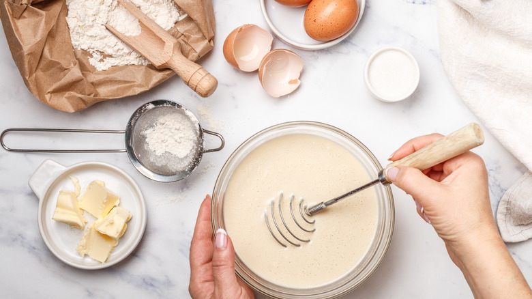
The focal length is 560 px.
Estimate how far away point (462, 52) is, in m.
0.614
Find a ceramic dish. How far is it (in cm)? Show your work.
Position in the image: (72, 236)
Edges: (30, 180), (140, 237)
Apparent span = sqrt((140 - 30)^2 + (237 - 180)^2) = 124 px
Real span ≈ 13.8 cm
Distance from the camera = focal length * real span / apparent span = 560 * 13.8 / 124 = 62.3 cm
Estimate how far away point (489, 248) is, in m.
0.507
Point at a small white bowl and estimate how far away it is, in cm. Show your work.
Position in the image: (391, 74)
Edges: (371, 54), (411, 93)
Apparent span = sqrt((411 - 371)^2 + (93 - 54)^2) = 56 px
Real span ≈ 6.2 cm
Distance from the camera = focal length * real span / apparent span = 560 * 6.2 / 56 = 62.0 cm
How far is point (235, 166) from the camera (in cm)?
58.1
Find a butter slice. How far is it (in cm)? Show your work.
Position in the image: (95, 245)
Edges: (79, 241), (112, 248)
Apparent span = sqrt((112 - 79)^2 + (248 - 241)^2) = 34 px
Real span ≈ 3.7 cm
Distance from the camera = focal length * real span / apparent span = 560 * 3.7 / 34 = 60.9 cm
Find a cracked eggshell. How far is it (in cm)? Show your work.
Position in the image: (247, 47)
Edges: (228, 62), (267, 31)
Apparent span = sqrt((267 - 228)^2 + (62 - 31)^2) = 50 px
Real span ≈ 5.5 cm
Distance from the camera = focal length * real span / apparent span = 560 * 5.5 / 50 = 61.6 cm
